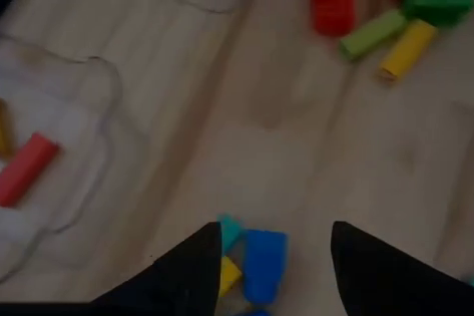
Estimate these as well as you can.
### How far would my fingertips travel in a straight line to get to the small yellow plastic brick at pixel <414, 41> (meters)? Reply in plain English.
Straight-line range from the fingertips to the small yellow plastic brick at pixel <414, 41>: 0.317 meters.

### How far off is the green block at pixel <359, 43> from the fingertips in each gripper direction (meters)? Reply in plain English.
From the current fingertip position, the green block at pixel <359, 43> is reached by moving 0.101 meters to the right, 0.077 meters up and 0.267 meters forward.

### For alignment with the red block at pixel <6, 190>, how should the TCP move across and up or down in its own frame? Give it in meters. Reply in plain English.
The alignment correction needed for the red block at pixel <6, 190> in the end effector's frame is 0.237 meters to the left and 0.052 meters down.

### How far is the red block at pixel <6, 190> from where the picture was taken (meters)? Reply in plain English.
The range from the camera to the red block at pixel <6, 190> is 0.298 meters.

